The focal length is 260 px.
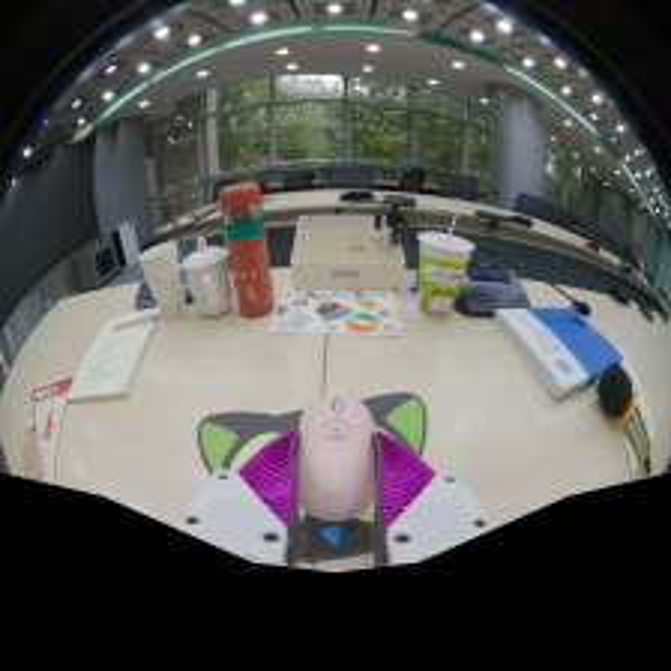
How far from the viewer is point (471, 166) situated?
3884mm

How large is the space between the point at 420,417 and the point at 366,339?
15.1cm

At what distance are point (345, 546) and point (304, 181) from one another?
2.76 m

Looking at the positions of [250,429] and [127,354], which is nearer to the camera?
[250,429]

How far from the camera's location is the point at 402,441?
245mm

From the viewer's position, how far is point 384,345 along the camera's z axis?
1.219 feet

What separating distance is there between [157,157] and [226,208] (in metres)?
5.66

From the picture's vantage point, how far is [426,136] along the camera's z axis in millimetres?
3630

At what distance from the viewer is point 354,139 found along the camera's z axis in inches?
147.53

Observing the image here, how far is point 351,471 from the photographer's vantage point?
0.423 feet

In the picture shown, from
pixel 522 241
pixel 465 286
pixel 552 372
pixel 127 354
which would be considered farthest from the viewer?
pixel 522 241

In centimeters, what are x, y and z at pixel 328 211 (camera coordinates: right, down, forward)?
(-4.6, -70.8, 138.9)

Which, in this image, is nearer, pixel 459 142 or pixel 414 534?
pixel 414 534

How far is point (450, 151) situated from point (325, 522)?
5621 mm

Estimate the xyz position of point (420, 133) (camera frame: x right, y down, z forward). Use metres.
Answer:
(1.589, -3.772, 3.603)

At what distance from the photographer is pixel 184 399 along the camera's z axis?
0.29 meters

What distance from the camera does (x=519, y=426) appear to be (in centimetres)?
24.3

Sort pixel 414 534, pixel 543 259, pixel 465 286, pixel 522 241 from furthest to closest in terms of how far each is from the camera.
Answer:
pixel 543 259 > pixel 522 241 > pixel 465 286 > pixel 414 534

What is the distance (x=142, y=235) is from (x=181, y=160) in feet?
5.37

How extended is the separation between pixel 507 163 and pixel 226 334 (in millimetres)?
4064

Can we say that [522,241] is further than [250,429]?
Yes

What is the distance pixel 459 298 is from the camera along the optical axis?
1.448 feet

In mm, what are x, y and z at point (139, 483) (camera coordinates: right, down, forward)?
(-216, 163, 184)
